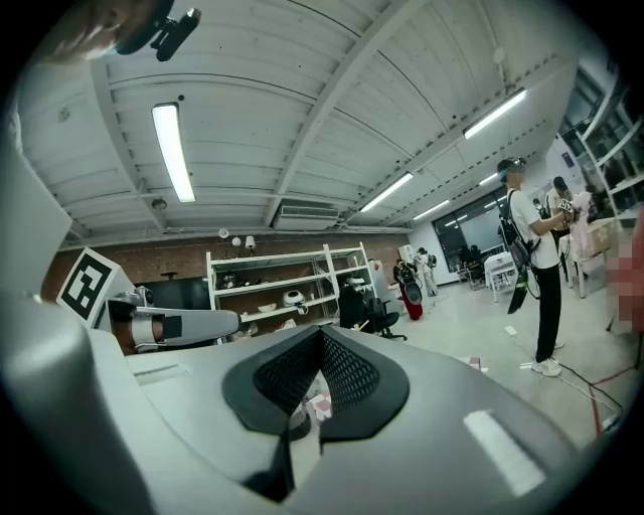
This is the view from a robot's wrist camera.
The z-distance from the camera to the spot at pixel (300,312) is seven feet.
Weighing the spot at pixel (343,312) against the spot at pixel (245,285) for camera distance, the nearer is the spot at pixel (245,285).
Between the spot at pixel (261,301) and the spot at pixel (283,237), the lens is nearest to the spot at pixel (261,301).
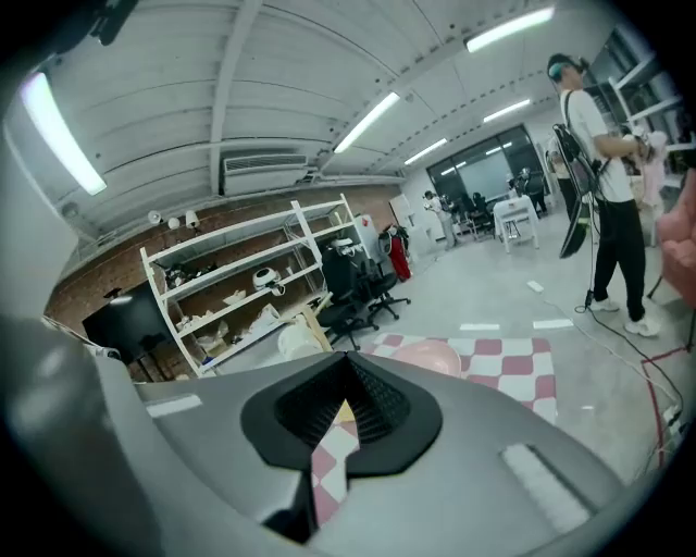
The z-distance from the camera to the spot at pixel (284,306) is eight feet.
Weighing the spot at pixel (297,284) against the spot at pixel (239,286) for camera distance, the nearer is the spot at pixel (239,286).
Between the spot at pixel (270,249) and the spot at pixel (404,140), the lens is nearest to the spot at pixel (270,249).
